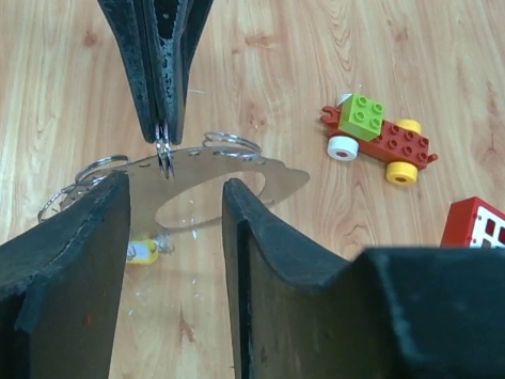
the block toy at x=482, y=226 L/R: right
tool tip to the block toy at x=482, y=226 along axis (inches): 5
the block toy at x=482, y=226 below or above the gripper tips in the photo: below
